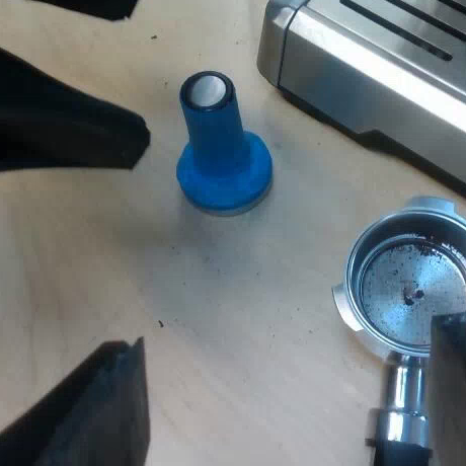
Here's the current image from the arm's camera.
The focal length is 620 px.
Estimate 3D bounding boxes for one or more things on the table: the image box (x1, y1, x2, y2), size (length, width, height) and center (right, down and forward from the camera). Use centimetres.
- blue tamper: [176, 72, 273, 216]; [4.8, 3.7, 7.0]; [-0.6, -3.9, 30.6] cm

